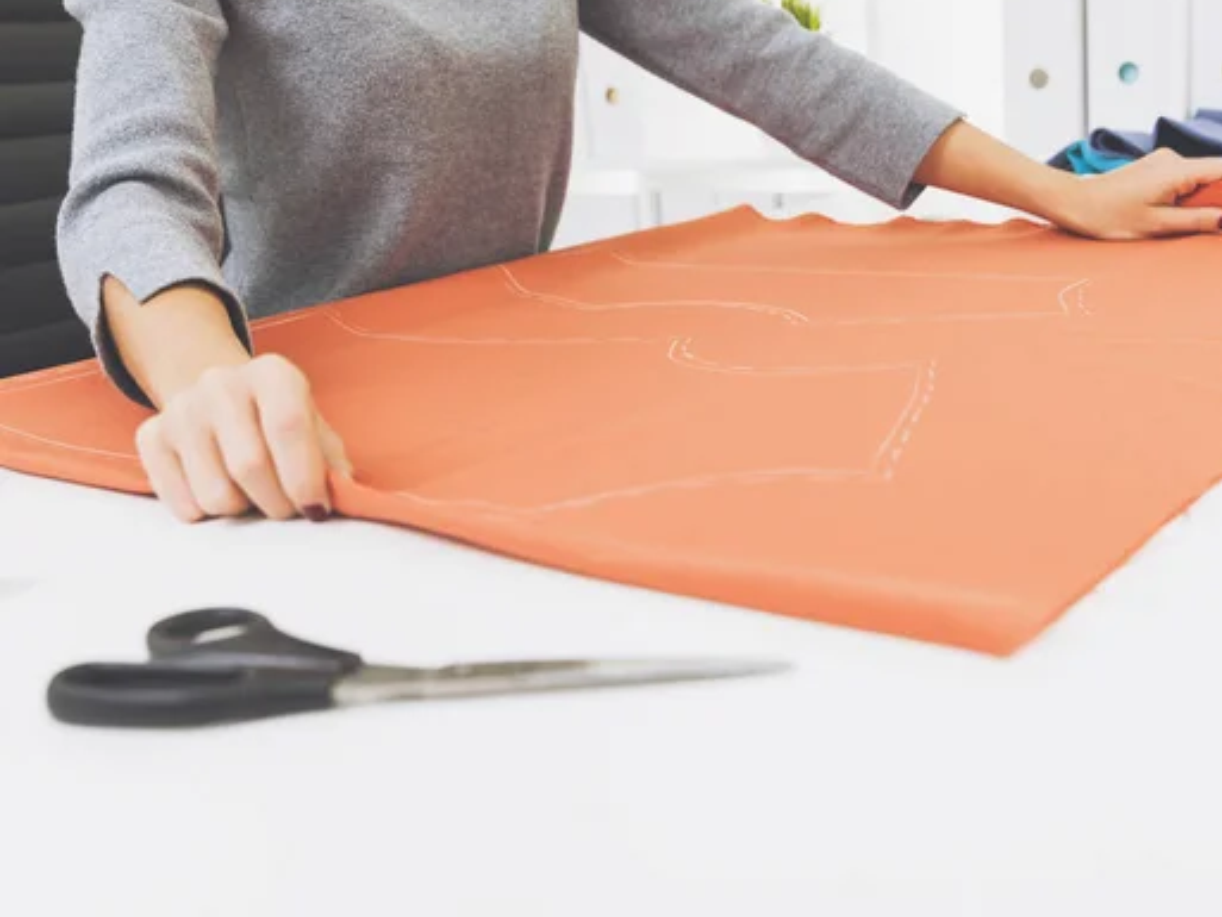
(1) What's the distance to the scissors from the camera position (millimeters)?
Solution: 691
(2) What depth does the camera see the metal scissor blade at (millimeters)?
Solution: 690
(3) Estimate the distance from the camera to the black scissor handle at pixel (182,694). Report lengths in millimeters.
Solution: 685
